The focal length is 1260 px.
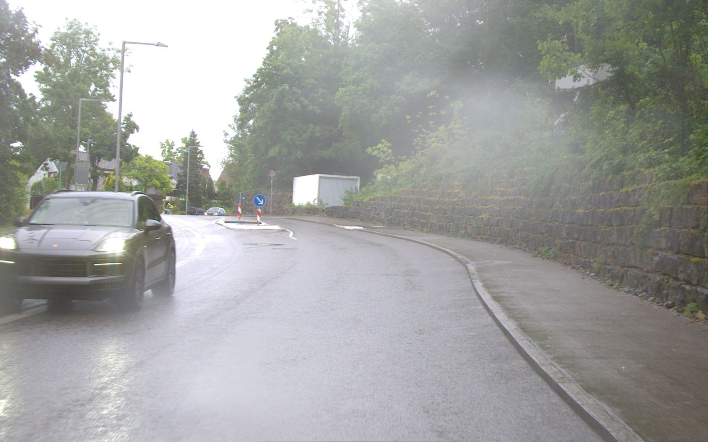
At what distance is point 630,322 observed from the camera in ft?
54.1

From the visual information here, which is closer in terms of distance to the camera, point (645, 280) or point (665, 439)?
point (665, 439)

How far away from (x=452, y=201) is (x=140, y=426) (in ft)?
160

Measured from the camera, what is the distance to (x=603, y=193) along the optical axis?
98.4 ft

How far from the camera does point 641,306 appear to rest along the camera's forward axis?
754 inches

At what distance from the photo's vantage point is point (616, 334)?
1482 centimetres

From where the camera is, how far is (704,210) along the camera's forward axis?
18.3 metres

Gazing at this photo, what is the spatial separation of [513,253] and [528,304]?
2116cm

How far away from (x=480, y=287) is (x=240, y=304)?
6.69m

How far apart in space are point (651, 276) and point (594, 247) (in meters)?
7.94

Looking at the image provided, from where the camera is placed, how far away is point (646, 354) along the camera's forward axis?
12.8 m

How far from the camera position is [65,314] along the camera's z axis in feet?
57.1

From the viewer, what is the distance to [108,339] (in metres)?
14.3

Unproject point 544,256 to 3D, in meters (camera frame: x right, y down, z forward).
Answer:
(5.66, 1.16, 37.05)

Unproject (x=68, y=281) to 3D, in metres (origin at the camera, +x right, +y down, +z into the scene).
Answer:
(-3.85, 0.89, 17.18)

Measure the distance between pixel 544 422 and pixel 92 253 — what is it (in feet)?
31.0

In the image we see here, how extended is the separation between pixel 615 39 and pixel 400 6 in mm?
38857

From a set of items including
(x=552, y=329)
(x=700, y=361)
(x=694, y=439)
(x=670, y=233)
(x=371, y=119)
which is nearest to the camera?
(x=694, y=439)

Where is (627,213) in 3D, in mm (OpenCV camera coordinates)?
(5481, -56, 25066)

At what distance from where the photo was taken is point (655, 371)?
1177cm

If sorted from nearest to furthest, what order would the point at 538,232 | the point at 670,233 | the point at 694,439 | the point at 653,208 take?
the point at 694,439, the point at 670,233, the point at 653,208, the point at 538,232

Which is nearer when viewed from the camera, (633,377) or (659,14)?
(633,377)
